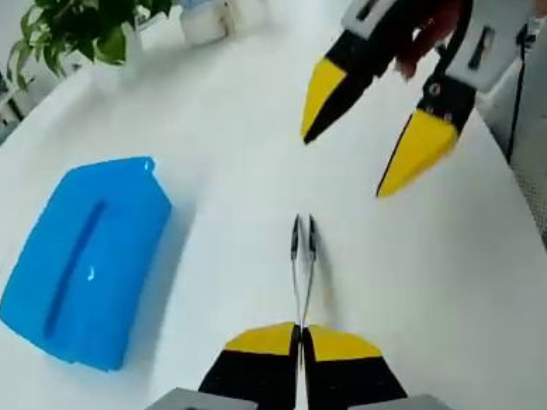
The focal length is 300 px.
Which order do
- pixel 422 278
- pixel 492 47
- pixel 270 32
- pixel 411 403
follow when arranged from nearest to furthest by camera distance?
pixel 411 403
pixel 492 47
pixel 422 278
pixel 270 32

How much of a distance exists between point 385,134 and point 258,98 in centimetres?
16.8

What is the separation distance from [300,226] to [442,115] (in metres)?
0.129

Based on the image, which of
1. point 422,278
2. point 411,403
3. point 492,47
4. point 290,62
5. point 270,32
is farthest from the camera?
point 270,32

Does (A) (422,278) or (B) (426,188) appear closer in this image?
(A) (422,278)

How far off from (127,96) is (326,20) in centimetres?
43.2

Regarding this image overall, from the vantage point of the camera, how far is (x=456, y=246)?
0.560 feet

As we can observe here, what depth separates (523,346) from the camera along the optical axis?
0.114m

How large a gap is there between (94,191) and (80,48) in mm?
343

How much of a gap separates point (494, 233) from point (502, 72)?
125 millimetres

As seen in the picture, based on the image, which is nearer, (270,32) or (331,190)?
(331,190)

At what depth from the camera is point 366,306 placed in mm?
164

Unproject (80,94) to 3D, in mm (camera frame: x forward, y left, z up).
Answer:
(602, 501, 264)

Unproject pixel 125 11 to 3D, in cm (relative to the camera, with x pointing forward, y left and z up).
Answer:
(40.7, 28.3, 34.1)

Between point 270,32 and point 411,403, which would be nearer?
point 411,403

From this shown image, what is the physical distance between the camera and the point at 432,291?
158mm

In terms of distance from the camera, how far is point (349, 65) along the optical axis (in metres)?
0.136

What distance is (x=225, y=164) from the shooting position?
278 millimetres

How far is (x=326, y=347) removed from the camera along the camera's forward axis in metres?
0.089

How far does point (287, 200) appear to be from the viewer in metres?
0.233

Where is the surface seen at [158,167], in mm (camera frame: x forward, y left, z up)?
(301, 125, 38)

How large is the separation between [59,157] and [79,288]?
29.6 centimetres

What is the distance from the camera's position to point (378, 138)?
10.08 inches
